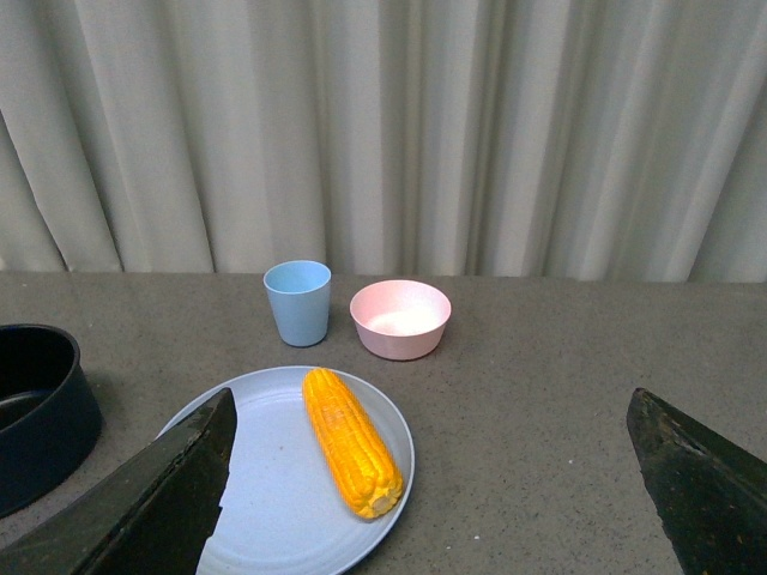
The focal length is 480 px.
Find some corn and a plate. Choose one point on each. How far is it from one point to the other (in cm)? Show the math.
Corn: pixel (366, 473), depth ~ 35.7 cm
Plate: pixel (285, 521), depth ~ 37.3 cm
Gap across the image ~ 7.7 cm
Depth gap = 37.3 - 35.7 = 1.6 cm
Total distance = sqrt(gap across the image**2 + depth gap**2) = sqrt(7.7**2 + 1.6**2) = 7.9 cm
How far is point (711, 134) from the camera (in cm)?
61.4
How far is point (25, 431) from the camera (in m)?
0.367
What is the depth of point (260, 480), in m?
0.405
